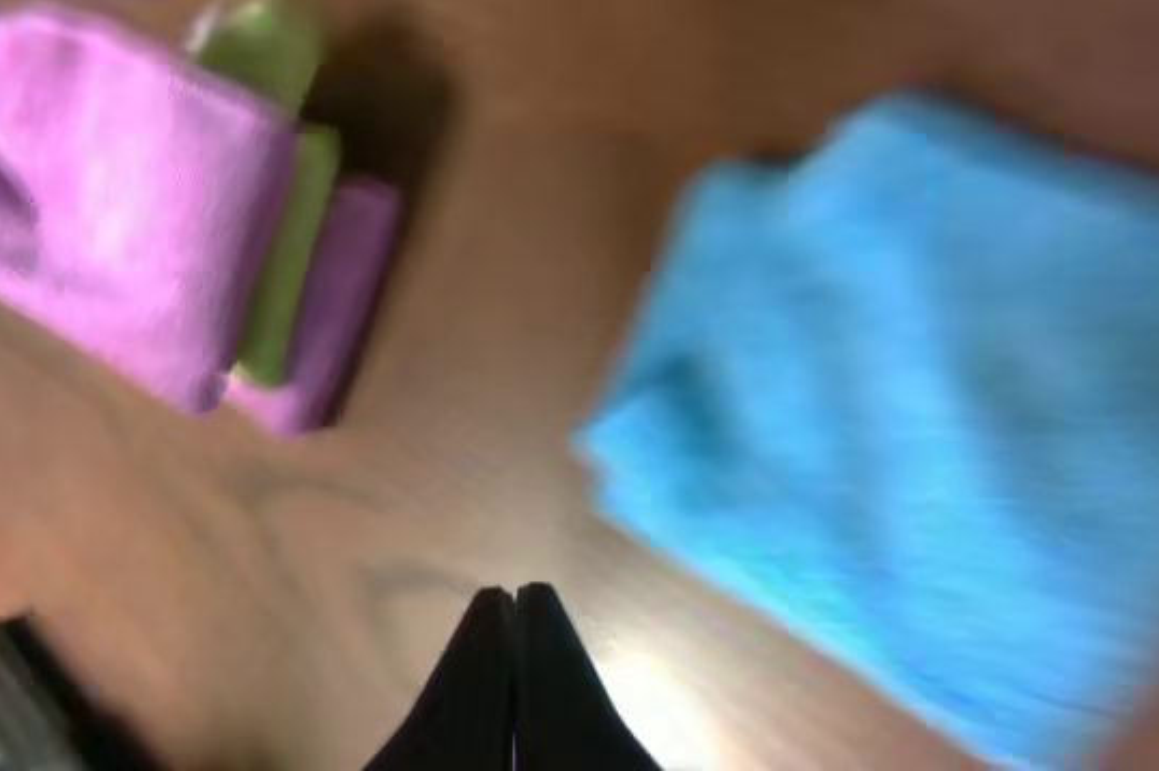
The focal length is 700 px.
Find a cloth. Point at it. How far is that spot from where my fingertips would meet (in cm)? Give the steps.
Where the fingertips would meet: at (505, 636), depth ≈ 9.5 cm
Cloth: at (901, 360), depth ≈ 18.8 cm
Ahead = object depth - fingertip depth = 18.8 - 9.5 = 9.3 cm
Right of the fingertips ≈ 10.7 cm
Down from the fingertips ≈ -4.0 cm
Distance = √(ahead² + right² + down²) = √(9.3² + 10.7² + (-4.0)²) = 14.7 cm
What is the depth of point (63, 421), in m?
0.445
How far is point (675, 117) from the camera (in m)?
0.259
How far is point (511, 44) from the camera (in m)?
0.298
